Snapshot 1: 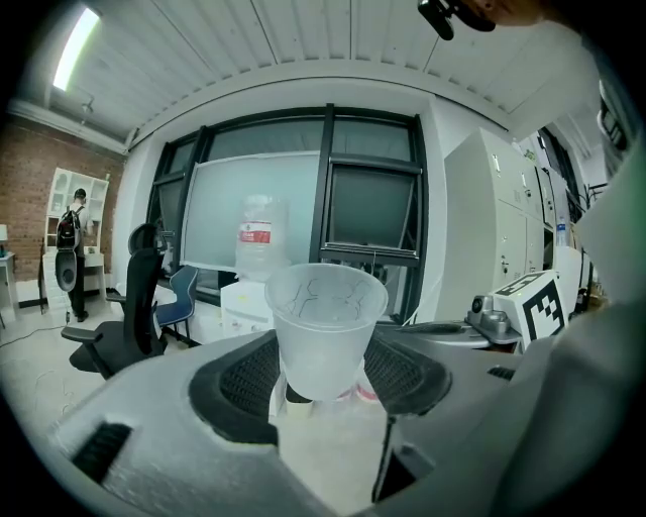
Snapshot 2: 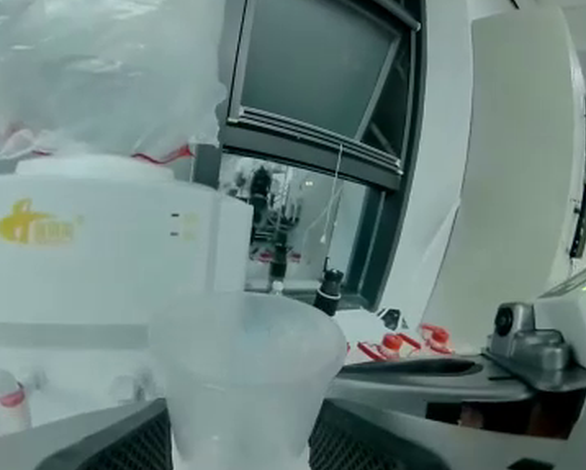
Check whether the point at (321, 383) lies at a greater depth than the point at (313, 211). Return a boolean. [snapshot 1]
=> false
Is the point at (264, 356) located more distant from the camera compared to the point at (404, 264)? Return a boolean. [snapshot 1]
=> false
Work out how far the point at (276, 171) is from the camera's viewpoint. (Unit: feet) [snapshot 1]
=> about 4.5 ft
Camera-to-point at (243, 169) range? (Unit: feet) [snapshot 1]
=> about 4.6 ft
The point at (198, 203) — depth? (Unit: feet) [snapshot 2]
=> about 0.5 ft
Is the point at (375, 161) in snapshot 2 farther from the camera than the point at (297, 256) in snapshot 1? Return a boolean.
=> false
